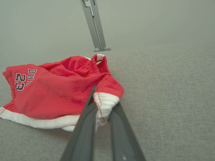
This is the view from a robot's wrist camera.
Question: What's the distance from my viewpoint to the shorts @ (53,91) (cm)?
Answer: 16.2cm

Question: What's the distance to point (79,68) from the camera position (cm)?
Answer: 22.8cm

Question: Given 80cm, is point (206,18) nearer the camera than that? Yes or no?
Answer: yes

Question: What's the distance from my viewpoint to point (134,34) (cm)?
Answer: 63.7cm

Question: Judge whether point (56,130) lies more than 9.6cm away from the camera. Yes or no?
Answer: yes

